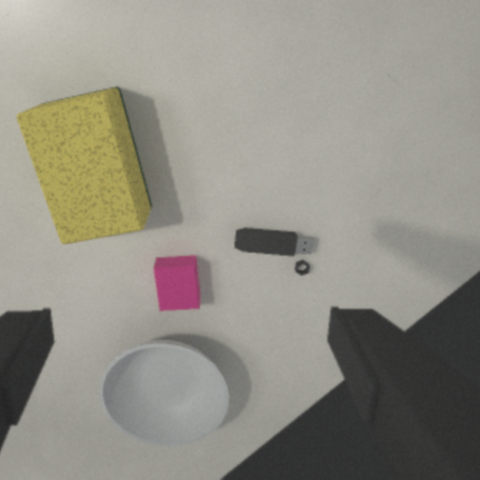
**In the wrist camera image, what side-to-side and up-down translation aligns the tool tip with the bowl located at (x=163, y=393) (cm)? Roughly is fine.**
Left 2 cm; down 21 cm

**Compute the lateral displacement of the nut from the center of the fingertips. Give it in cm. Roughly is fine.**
Right 8 cm

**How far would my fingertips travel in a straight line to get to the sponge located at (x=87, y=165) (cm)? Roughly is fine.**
~18 cm

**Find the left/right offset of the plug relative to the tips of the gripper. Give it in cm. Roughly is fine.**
Right 6 cm

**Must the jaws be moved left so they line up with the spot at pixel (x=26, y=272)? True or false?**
True

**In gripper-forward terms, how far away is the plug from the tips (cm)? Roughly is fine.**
~19 cm

